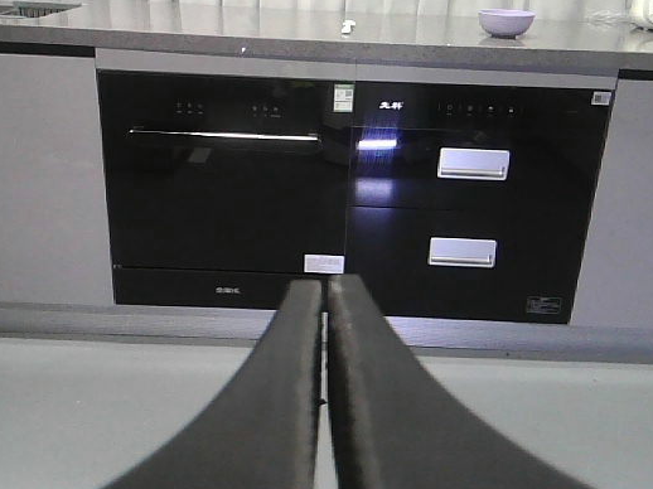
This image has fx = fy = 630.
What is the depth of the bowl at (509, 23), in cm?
141.5
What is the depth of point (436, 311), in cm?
163.2
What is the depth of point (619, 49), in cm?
140.0
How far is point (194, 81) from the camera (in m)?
1.43
